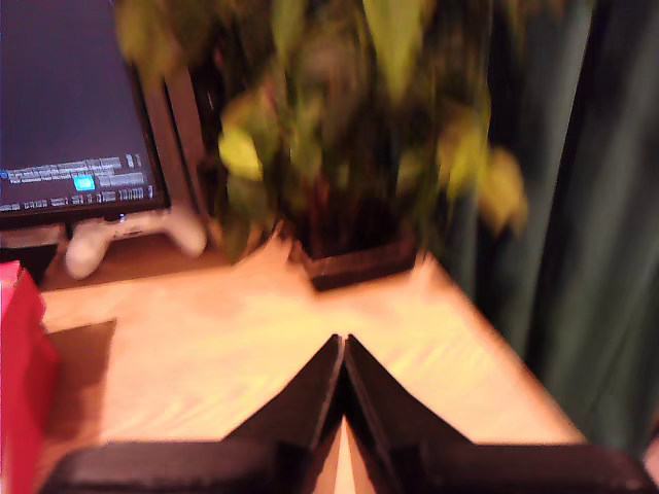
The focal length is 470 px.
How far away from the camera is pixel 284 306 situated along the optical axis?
1.585ft

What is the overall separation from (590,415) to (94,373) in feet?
2.586

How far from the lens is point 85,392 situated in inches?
16.04

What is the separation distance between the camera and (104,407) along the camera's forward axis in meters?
0.393

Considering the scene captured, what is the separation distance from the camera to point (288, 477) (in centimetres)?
6.2

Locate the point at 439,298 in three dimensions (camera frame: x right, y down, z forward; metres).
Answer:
(0.105, 0.053, 0.475)

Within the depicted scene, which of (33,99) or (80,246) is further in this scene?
(80,246)

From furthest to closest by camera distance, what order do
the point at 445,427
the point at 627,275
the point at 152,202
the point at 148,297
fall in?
the point at 627,275
the point at 148,297
the point at 152,202
the point at 445,427

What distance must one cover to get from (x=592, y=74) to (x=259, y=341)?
51.2 cm

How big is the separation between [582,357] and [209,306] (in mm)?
627

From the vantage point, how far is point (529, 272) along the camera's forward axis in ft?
2.315

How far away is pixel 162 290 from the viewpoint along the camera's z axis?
20.43 inches

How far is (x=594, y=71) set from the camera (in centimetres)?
57.9

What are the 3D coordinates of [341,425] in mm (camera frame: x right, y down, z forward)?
(1, 45, 119)

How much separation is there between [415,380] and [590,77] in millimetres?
451

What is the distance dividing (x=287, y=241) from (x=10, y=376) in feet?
1.057

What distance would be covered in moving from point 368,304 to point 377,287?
0.093 feet

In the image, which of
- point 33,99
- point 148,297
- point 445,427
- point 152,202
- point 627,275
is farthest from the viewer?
point 627,275

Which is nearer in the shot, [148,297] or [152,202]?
[152,202]

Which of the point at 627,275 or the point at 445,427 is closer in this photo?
the point at 445,427

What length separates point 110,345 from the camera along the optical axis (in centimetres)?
45.3

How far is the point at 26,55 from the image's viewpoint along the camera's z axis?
0.362m

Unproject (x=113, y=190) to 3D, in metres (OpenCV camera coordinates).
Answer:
(-0.200, -0.051, 0.425)
